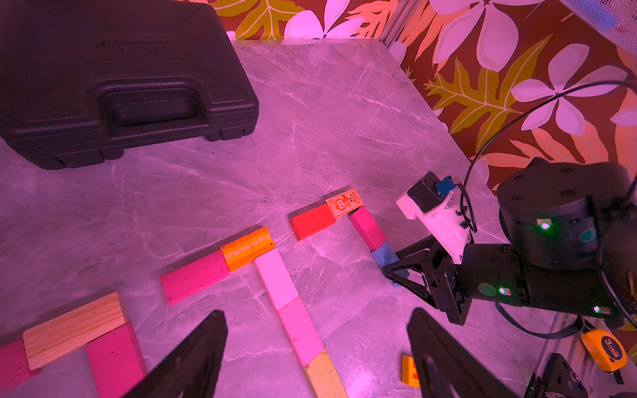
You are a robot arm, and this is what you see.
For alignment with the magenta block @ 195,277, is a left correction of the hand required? Yes.
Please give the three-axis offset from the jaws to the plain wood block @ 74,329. 20.3 cm to the left / 8.9 cm down / 5.7 cm forward.
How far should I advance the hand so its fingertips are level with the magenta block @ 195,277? 10.9 cm.
